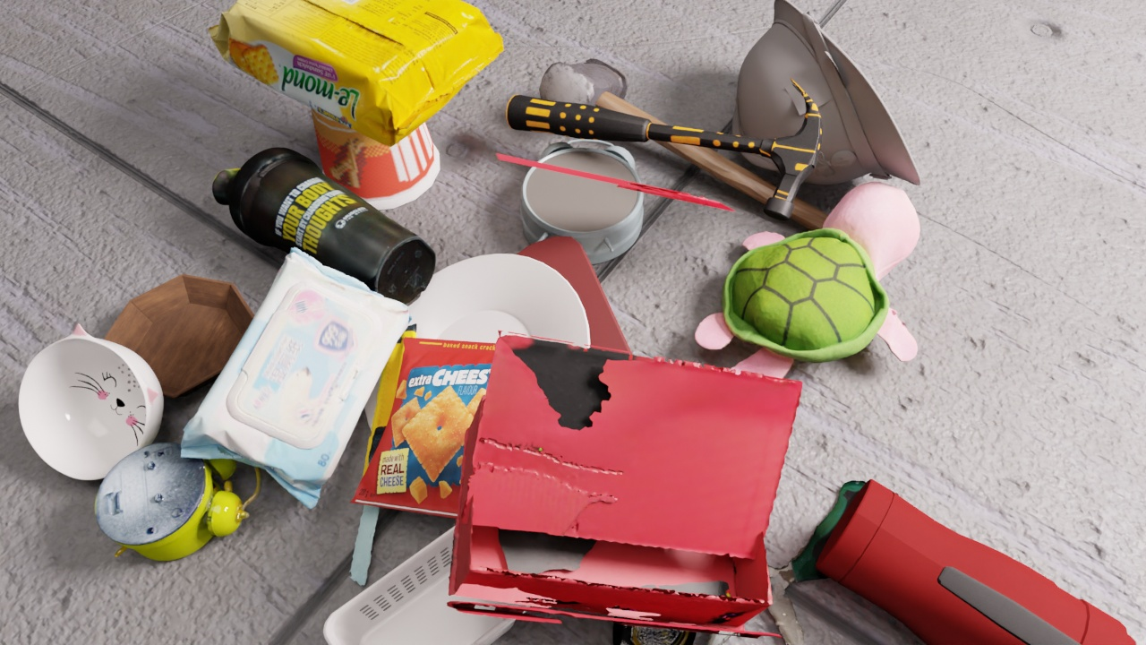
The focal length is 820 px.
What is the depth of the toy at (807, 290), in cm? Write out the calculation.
Edges: (694, 338), (915, 338)
Physical span across the view ≈ 19.4 cm
Span in the image = 915 − 694 = 221 px
Depth = focal length × physical span / span in the image = 820 × 19.4 / 221 = 72.0 cm
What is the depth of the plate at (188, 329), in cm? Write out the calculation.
Edges: (232, 283), (151, 368)
Physical span across the view ≈ 10.6 cm
Span in the image = √((232 − 151)² + (368 − 283)²) = 117 px
Depth = focal length × physical span / span in the image = 820 × 10.6 / 117 = 74.3 cm
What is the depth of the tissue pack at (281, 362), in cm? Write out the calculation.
Edges: (347, 274), (251, 465)
Physical span across the view ≈ 16.9 cm
Span in the image = √((347 − 251)² + (465 − 274)²) = 214 px
Depth = focal length × physical span / span in the image = 820 × 16.9 / 214 = 64.8 cm
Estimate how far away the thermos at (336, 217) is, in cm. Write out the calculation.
Edges: (225, 169), (417, 297)
Physical span across the view ≈ 21.4 cm
Span in the image = √((417 − 225)² + (297 − 169)²) = 231 px
Depth = focal length × physical span / span in the image = 820 × 21.4 / 231 = 76.0 cm
